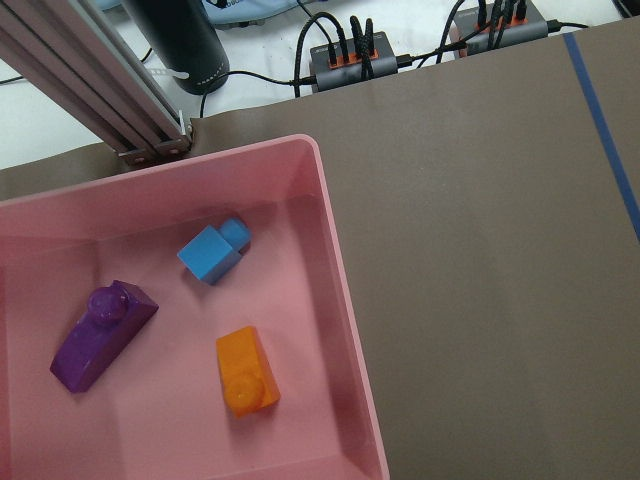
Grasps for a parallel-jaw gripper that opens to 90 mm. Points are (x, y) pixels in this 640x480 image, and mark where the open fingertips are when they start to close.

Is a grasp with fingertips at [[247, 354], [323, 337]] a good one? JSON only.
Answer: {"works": false, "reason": "finger_hits_object"}

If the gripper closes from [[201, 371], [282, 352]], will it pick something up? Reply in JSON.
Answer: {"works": true}

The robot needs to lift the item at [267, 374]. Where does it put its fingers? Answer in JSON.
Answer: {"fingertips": [[213, 382], [275, 357]]}

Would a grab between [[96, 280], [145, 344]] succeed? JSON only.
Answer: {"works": true}

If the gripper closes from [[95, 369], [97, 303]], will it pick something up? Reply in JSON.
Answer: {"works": false, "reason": "slips"}

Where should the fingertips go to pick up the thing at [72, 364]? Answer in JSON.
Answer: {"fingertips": [[75, 315], [119, 357]]}

